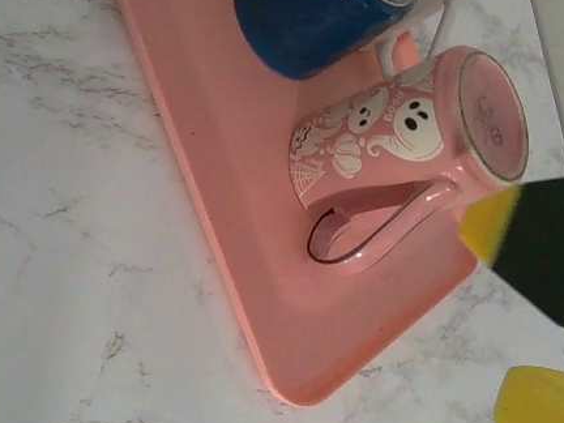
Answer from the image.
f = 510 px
In a 180-degree rotated copy of this photo, is the gripper to the left of the pink ghost-print mug near (x=432, y=140)?
no

To push the pink ghost-print mug near (x=432, y=140) off the farther of the photo's left and right edges, which side of it do I poke, left or right?
right

